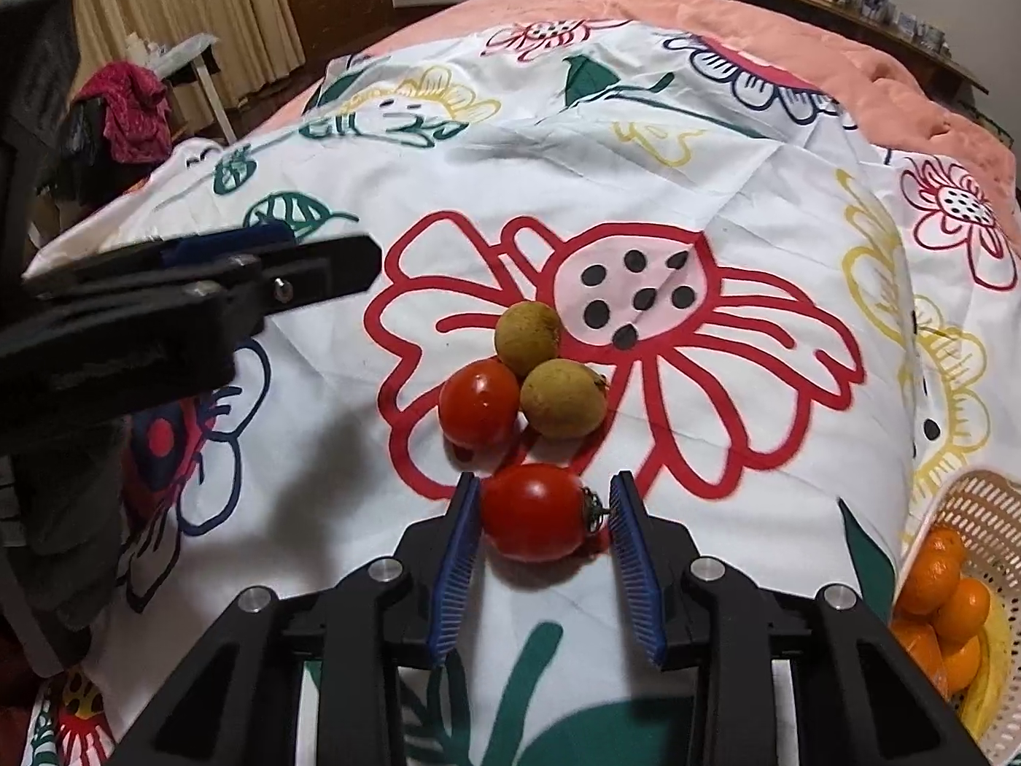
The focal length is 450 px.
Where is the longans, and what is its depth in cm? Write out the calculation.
Pixel: (526, 338)
Endpoints: (497, 356), (558, 315)
Span in pixels = √((558 - 497)² + (356 - 315)²) = 73 px
Real span ≈ 2.6 cm
Distance = focal length · real span / span in pixels = 450 · 2.6 / 73 = 16.0 cm
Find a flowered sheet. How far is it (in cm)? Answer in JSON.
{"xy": [696, 181], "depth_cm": 21.8}
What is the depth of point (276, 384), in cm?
14.9
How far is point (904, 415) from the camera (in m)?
0.147
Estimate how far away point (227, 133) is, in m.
1.627
